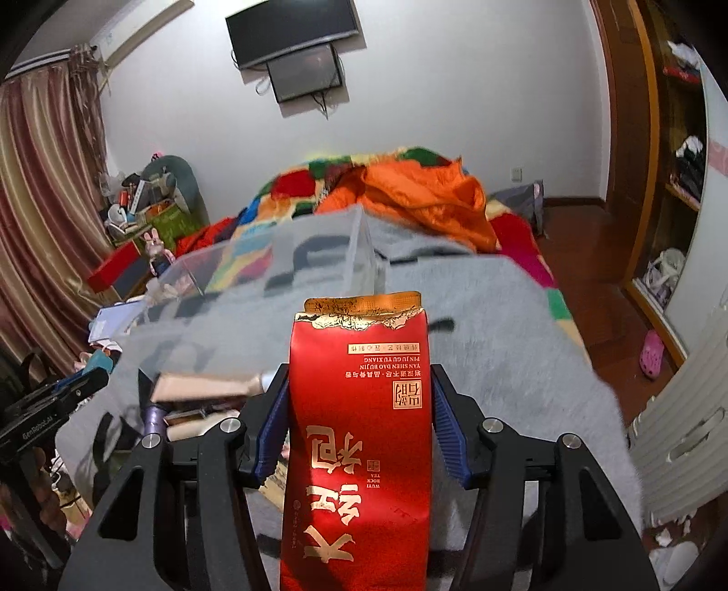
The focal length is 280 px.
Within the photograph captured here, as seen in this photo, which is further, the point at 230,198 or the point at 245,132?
the point at 230,198

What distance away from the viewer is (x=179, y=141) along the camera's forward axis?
142.7 cm

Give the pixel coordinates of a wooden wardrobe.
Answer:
(655,182)

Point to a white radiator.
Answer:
[687, 432]

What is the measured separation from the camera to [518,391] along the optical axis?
15.9 centimetres

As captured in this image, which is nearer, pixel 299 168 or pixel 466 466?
pixel 466 466

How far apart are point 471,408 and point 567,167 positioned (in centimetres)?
229.3

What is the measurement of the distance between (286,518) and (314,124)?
1.818 m

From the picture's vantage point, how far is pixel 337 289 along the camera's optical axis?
0.300 m

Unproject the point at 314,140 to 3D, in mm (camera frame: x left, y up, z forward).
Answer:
(270, 1001, 1524)

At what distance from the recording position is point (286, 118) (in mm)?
1420

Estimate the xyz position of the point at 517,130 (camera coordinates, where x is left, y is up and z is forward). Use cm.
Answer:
(-104.7, 112.3, 137.3)

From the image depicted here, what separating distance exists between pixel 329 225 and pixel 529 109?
1.908m

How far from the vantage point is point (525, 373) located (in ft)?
0.549

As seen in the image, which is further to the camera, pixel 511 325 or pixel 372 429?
pixel 511 325

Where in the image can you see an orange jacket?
[428,200]

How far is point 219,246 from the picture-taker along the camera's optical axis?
1.013 feet

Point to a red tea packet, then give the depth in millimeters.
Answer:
[360,432], 92 millimeters

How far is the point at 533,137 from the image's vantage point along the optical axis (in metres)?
1.381

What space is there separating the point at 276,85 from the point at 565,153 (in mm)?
1985

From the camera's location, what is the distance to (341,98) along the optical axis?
52.83 inches
